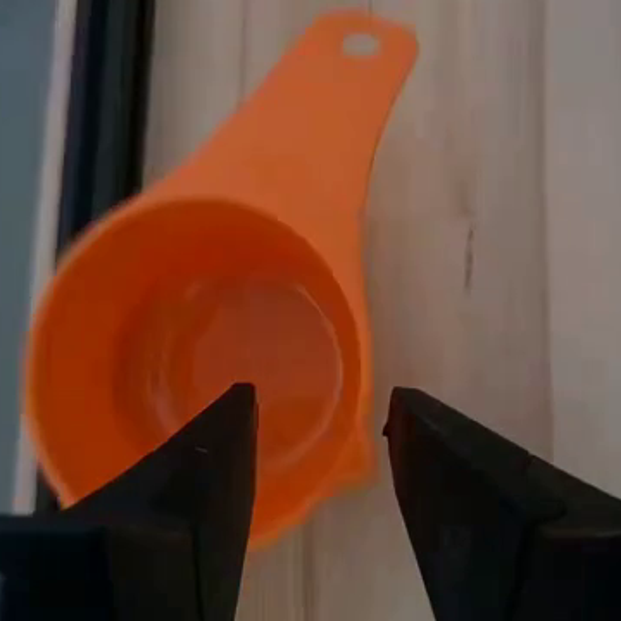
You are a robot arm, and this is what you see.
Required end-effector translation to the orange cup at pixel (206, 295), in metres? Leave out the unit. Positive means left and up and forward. (+0.032, +0.005, +0.059)
